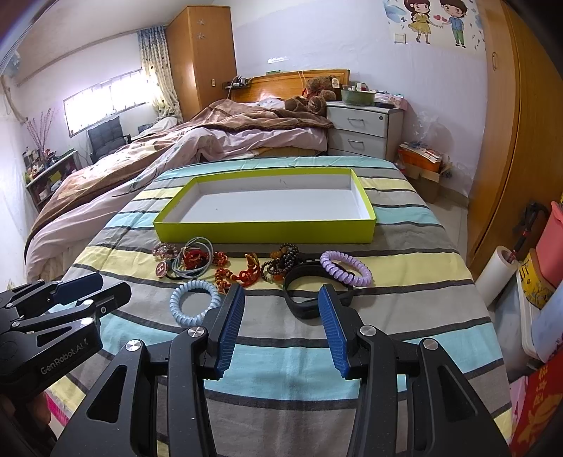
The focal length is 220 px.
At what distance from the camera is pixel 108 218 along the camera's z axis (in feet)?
1.797

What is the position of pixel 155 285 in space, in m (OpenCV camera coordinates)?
(-0.143, 0.057, 0.214)

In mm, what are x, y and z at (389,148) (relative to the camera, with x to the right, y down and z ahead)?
(659, -525, 1100)

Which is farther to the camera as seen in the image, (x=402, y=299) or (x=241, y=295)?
(x=402, y=299)

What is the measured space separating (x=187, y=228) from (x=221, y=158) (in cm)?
75.3

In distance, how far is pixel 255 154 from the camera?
3.212 feet

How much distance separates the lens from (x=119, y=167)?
3.101 feet

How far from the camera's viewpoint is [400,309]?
16.7cm

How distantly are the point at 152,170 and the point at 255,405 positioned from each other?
771 mm

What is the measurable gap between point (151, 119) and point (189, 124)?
0.981 metres

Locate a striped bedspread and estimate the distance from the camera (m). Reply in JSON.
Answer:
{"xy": [405, 316], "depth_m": 0.160}

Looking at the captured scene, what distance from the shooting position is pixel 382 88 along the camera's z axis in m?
1.192

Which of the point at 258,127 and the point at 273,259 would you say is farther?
the point at 258,127

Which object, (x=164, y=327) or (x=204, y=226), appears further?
(x=204, y=226)

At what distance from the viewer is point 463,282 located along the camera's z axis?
0.566 ft

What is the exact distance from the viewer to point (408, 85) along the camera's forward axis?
1041 millimetres

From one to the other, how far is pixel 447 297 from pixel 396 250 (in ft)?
0.275

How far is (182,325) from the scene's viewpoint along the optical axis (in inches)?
6.86
